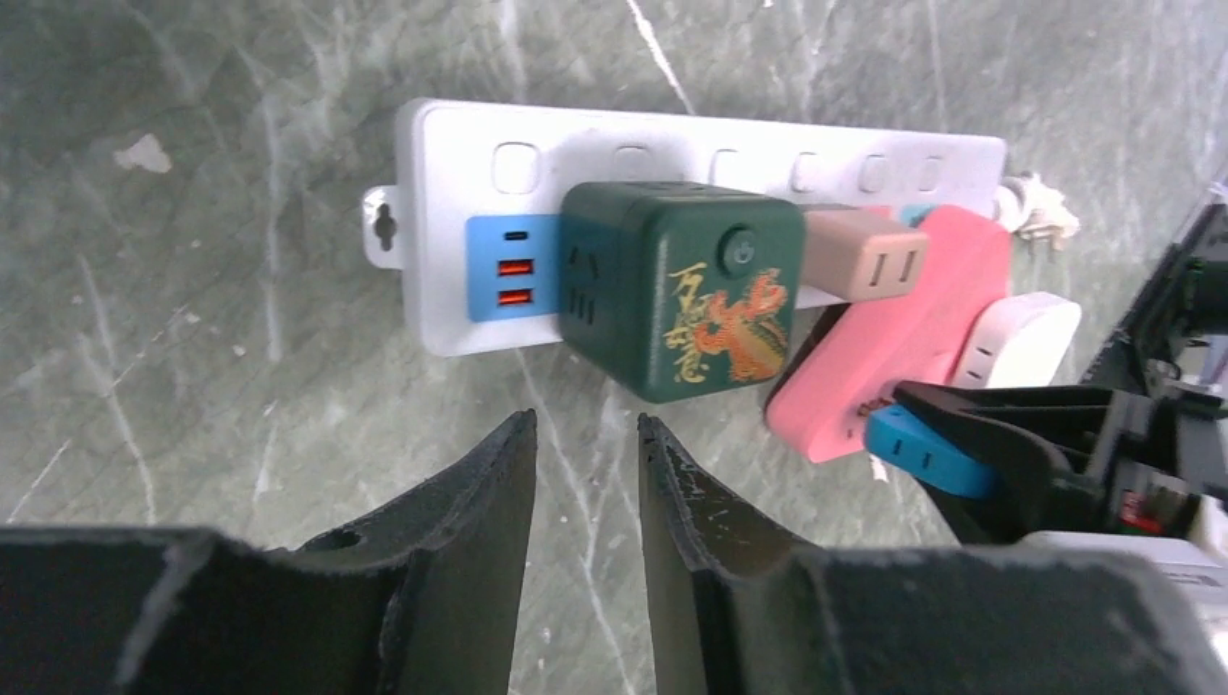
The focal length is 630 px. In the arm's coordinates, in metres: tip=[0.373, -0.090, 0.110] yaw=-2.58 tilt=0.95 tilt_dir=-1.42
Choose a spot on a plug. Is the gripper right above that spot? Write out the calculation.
Plug: pixel (679, 252)
Going straight down, the gripper lands at: (468, 385)
Offset right in the image: about 0.027 m
Offset up in the image: about 0.042 m
Image right, in the arm's axes = (cos(yaw), sin(yaw)) = (cos(-2.58), sin(-2.58)) = (-0.846, -0.533)
Image up, in the arm's axes = (-sin(yaw), cos(yaw)) = (0.533, -0.846)
Move = offset right * image right + offset up * image up = 0.027 * (-0.846, -0.533) + 0.042 * (0.533, -0.846) = (0.000, -0.050) m
Goal = tip + move = (0.373, -0.090) + (0.000, -0.050) = (0.373, -0.140) m
Distance to move = sqrt(0.000^2 + (-0.050)^2) = 0.050 m
Lined up (within 0.02 m)? 0.050 >= 0.02, so no
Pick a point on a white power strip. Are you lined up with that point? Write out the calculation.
White power strip: pixel (493, 158)
Going straight down, the gripper lands at: (468, 385)
Offset right in the image: about -0.006 m, ignoring height (the point only appears right of the landing spot because of the viewpoint)
Offset up in the image: about 0.073 m
Image right, in the arm's axes = (cos(yaw), sin(yaw)) = (cos(-2.58), sin(-2.58)) = (-0.846, -0.533)
Image up, in the arm's axes = (-sin(yaw), cos(yaw)) = (0.533, -0.846)
Move = offset right * image right + offset up * image up = -0.006 * (-0.846, -0.533) + 0.073 * (0.533, -0.846) = (0.044, -0.059) m
Goal = tip + move = (0.373, -0.090) + (0.044, -0.059) = (0.417, -0.149) m
Distance to move = sqrt(0.044^2 + (-0.059)^2) = 0.074 m
Lined up (within 0.02 m)? 0.074 >= 0.02, so no
